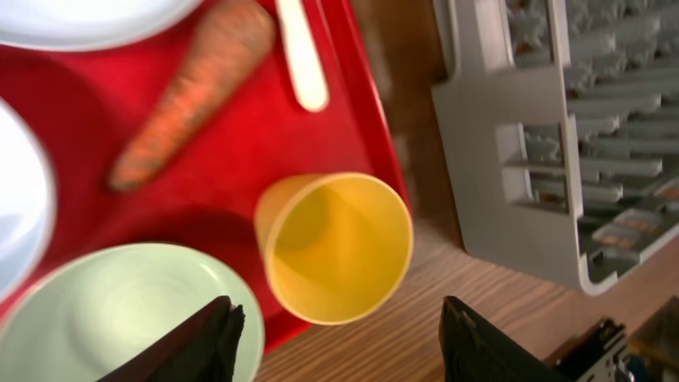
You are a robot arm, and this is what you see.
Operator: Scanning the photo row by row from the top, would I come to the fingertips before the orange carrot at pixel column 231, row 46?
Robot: No.
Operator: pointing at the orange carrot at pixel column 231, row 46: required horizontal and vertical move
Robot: 5.6cm left and 6.2cm up, roughly.
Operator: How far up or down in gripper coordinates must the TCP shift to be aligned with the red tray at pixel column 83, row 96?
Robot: It's 3.8cm up.
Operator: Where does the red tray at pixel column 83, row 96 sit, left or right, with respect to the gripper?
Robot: The red tray at pixel column 83, row 96? left.
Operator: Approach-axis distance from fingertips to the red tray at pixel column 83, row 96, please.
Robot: That'd be 11.4cm.
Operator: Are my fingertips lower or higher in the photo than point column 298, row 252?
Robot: In the photo, the fingertips appear lower than point column 298, row 252.
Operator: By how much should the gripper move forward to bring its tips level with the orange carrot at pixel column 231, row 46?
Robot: Approximately 12.3cm.
